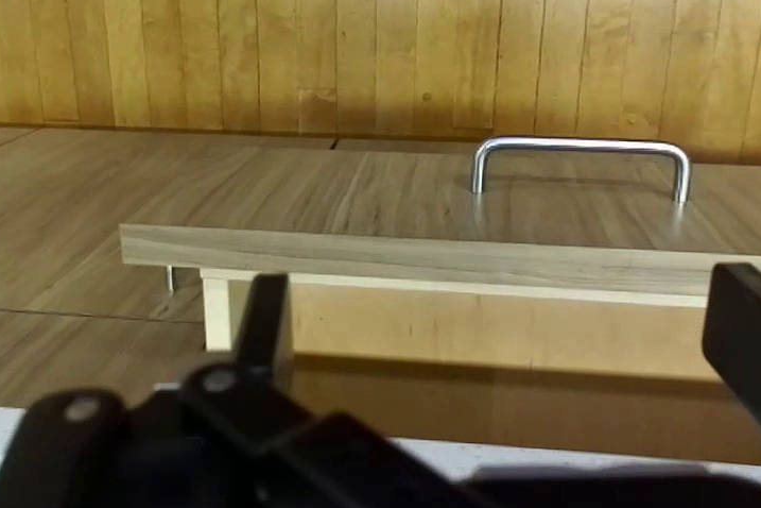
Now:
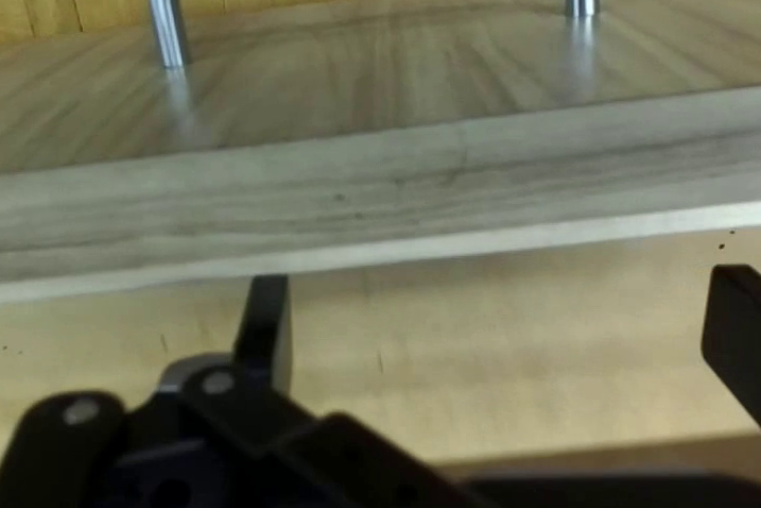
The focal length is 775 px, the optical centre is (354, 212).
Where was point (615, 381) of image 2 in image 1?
[674, 335]
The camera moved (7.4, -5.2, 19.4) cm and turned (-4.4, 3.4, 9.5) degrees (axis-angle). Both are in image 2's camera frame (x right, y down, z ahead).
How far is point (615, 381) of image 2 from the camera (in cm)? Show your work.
Same point in image 1: (674, 335)
Lens distortion: small
With the camera's turn undone = (674, 335) rotated by (4.4, -3.4, -9.5) degrees = (630, 224)
Disparity in y = 224 - 381 = -157 px
Pixels from centre = 224 - 212 = 12 px
Depth = (focal length · move down - pixels from centre · move ahead) / disparity = (775 · (-5.2) - 12 · 19.4) / (-157) = (-4030 - 232.8) / (-157) = -4262.8 / (-157) = 27.2 cm
